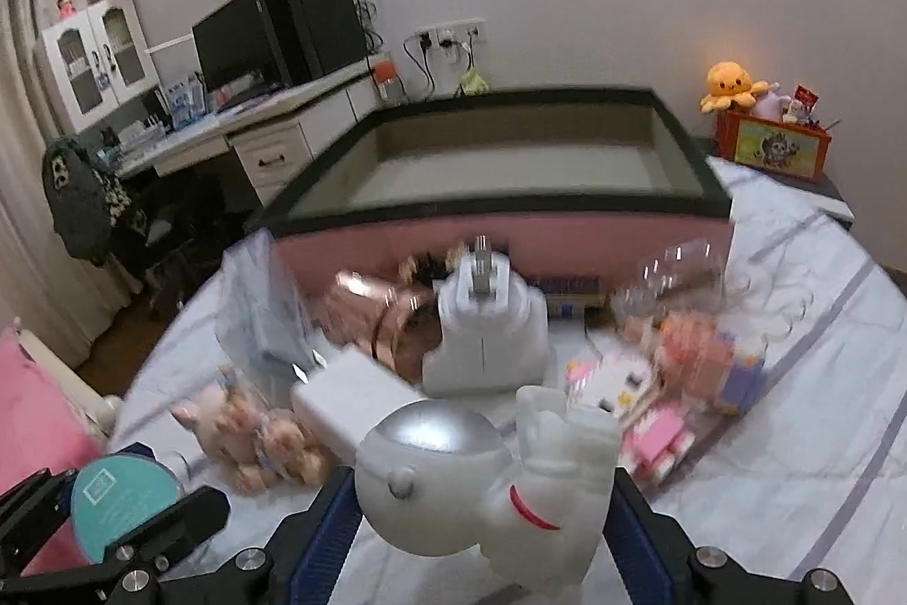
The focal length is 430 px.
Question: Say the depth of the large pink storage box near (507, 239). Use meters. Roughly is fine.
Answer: Roughly 0.21 m.

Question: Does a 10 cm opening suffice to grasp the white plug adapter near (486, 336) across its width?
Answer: Yes.

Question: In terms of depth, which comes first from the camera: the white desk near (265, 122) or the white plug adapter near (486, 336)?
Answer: Should be the white plug adapter.

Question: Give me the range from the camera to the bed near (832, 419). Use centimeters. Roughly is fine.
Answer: It's 14 cm away.

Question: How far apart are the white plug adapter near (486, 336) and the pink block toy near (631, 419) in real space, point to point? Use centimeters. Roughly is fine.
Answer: About 6 cm, straight-line.

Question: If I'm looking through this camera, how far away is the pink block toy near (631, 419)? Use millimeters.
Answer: Estimated at 149 mm.

